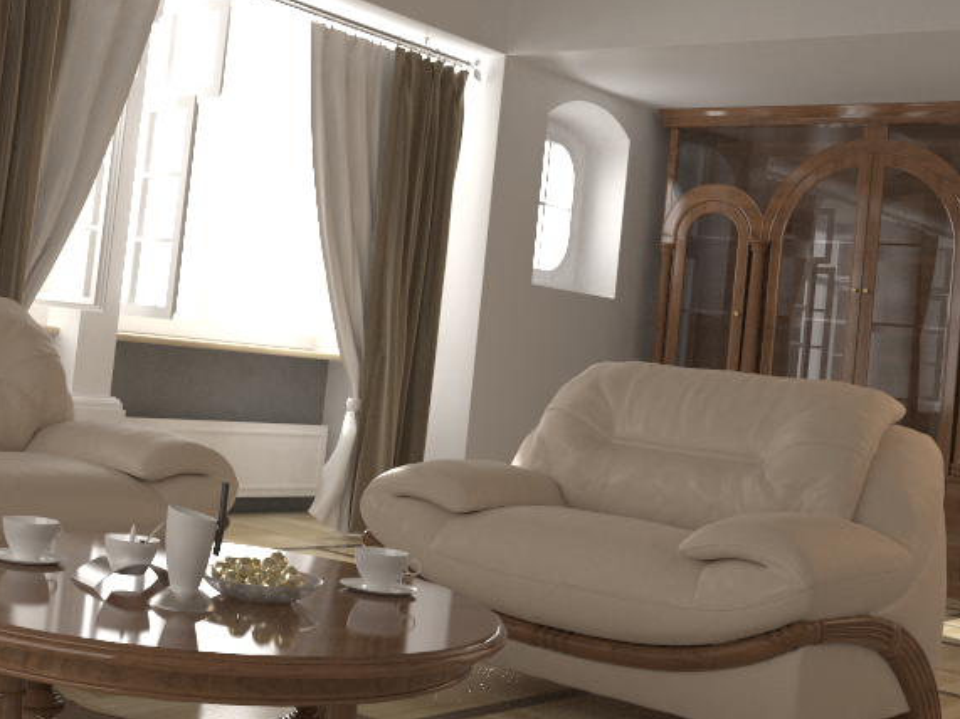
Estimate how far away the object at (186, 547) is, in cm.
251.0
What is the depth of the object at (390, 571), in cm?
286.6
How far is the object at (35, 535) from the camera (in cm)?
279.0
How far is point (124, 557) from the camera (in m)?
2.61
